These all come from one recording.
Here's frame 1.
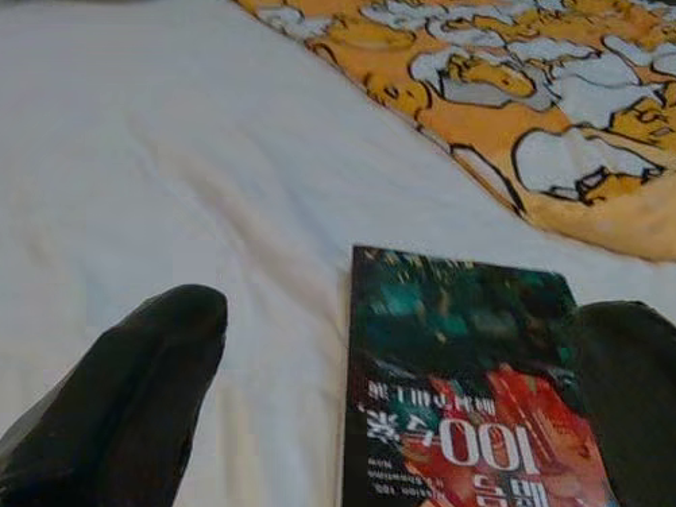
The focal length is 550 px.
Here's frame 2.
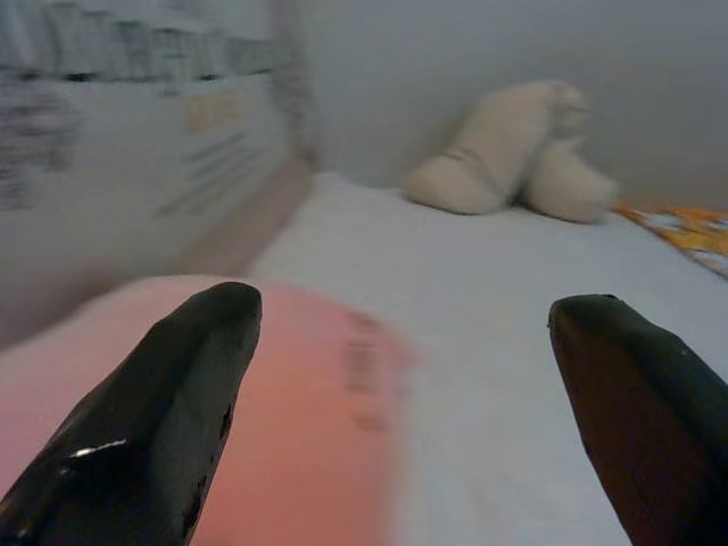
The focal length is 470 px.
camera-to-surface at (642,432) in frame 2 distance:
70 millimetres
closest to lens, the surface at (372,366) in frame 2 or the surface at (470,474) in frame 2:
the surface at (372,366) in frame 2
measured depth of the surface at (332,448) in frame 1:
257 millimetres
